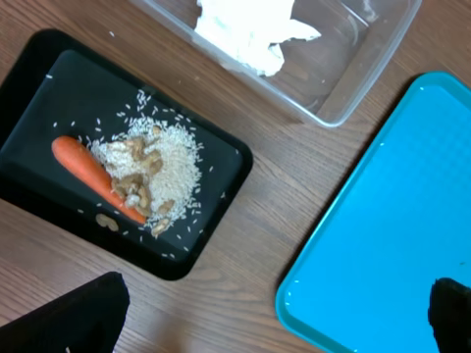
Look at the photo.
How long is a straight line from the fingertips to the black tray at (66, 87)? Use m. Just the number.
0.397
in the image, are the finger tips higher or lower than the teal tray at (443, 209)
lower
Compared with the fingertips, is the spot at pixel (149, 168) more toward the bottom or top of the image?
top
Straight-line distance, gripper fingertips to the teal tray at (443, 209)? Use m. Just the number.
0.441
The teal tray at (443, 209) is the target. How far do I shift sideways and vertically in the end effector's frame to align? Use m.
right by 0.238; down by 0.174
